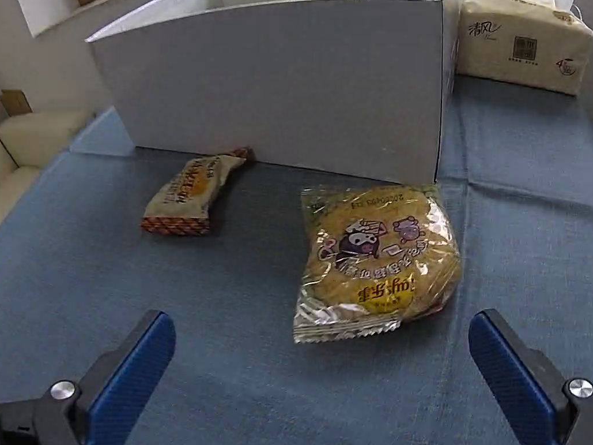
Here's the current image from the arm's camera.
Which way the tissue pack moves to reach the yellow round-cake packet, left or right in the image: left.
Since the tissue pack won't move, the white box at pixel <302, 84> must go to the right in the image to meet it.
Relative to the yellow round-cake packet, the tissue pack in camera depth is farther.
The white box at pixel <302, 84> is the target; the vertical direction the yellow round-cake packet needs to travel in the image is up.
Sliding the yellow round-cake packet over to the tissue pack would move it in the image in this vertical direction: up.
